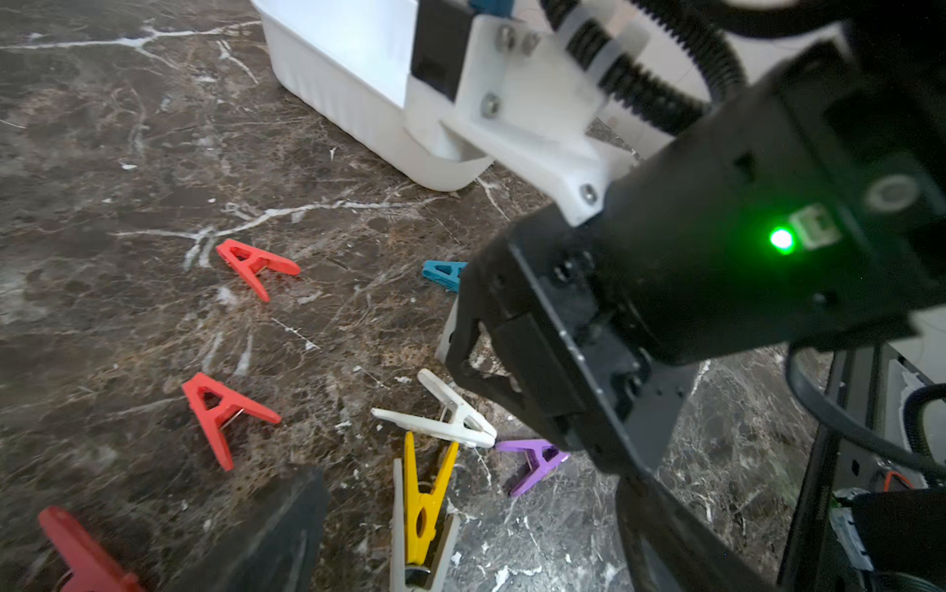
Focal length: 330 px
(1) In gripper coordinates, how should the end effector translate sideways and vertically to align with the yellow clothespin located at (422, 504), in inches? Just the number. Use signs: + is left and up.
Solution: (0.9, -3.1)
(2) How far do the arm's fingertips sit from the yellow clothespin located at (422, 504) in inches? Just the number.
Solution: 3.6
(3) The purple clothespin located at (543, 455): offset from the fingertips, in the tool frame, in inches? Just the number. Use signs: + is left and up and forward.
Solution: (-1.9, -3.7, 3.3)
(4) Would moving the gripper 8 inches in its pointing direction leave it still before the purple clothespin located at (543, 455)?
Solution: no
